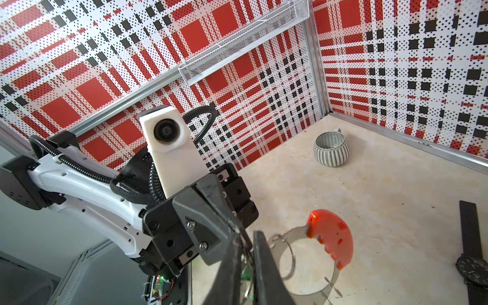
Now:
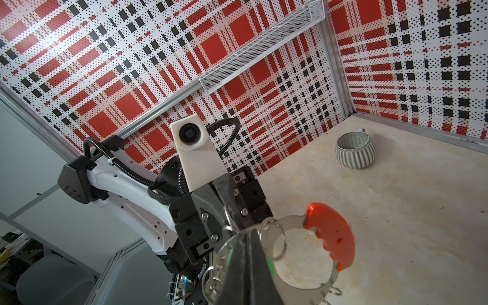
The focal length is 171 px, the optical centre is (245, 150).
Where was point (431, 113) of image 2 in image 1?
[397, 117]
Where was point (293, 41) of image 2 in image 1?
[277, 37]
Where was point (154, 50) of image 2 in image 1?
[125, 31]
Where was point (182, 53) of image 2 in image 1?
[159, 38]
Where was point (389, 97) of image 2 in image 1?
[362, 100]
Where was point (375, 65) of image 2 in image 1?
[351, 68]
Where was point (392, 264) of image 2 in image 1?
[360, 255]
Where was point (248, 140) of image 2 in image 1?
[228, 135]
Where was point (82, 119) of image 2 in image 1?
[34, 104]
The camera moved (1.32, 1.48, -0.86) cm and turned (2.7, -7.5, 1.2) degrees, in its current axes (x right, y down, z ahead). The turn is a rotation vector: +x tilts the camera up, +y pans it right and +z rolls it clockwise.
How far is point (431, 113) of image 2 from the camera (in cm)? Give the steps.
Same point in image 1: (397, 117)
Lens distortion: small
With the camera's turn undone = (397, 117) rotated by (-2.7, 7.5, -1.2) degrees = (440, 117)
Parallax in x = 440 - 431 = 9 px, too small to triangulate
Depth ≈ 50.0 cm
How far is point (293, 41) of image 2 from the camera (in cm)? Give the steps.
Same point in image 1: (277, 37)
Lens distortion: small, but non-square pixels can throw off triangulation
Depth ≈ 65.0 cm
